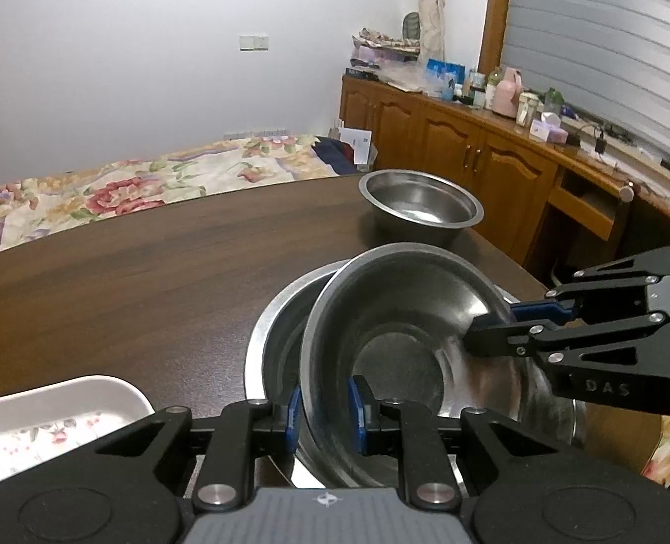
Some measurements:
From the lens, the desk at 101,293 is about 26.2 centimeters away.
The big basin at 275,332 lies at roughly 17.4 centimeters from the camera.
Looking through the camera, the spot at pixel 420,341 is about 20.5 centimeters away.
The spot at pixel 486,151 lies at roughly 135.8 centimeters from the camera.
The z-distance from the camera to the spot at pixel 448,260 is 19.6 centimeters.
